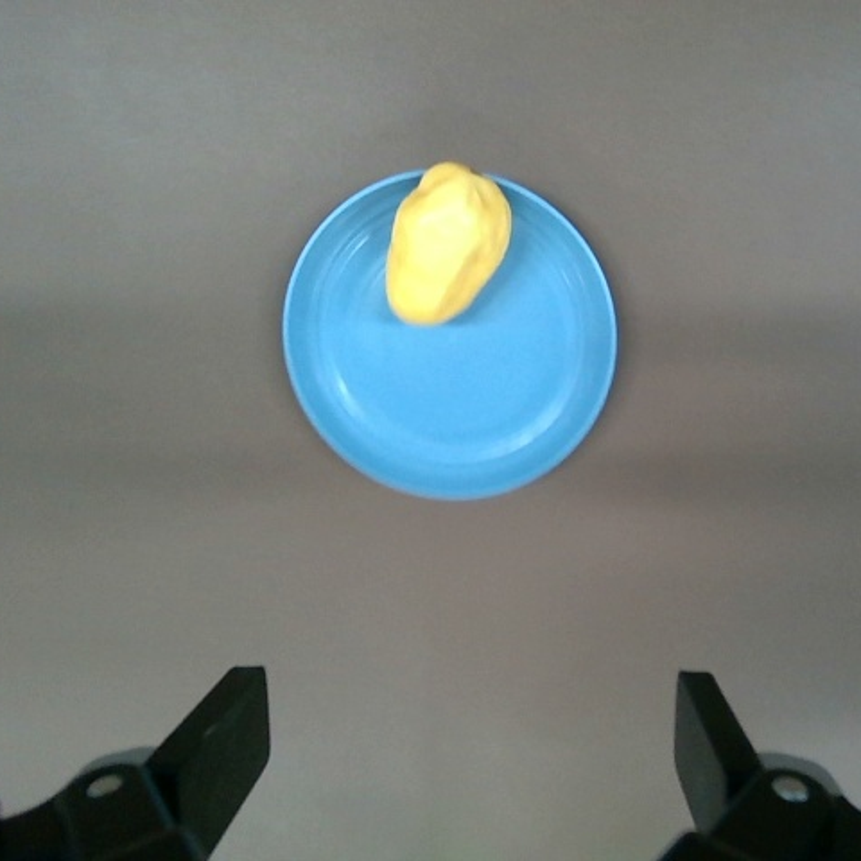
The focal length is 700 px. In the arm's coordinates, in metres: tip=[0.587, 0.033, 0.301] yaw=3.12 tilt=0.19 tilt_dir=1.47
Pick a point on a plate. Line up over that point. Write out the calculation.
Plate: at (467, 408)
Spot straight below the gripper: (509, 391)
Error right in the picture ≈ -0.027 m
Error up in the picture ≈ -0.011 m
Picture right, in the arm's axes = (cos(yaw), sin(yaw)) = (cos(3.12), sin(3.12)) = (-1.000, 0.022)
Picture up, in the arm's axes = (-sin(yaw), cos(yaw)) = (-0.022, -1.000)
Move = error right × picture right + error up × picture up = -0.027 × (-1.000, 0.022) + (-0.011) × (-0.022, -1.000) = (0.027, 0.010) m
Target = tip + move = (0.587, 0.033) + (0.027, 0.010) = (0.614, 0.043) m
Distance to move = √(0.027² + 0.010²) = 0.029 m
Lined up already (within 0.02 m)? 0.029 ≥ 0.02, so no
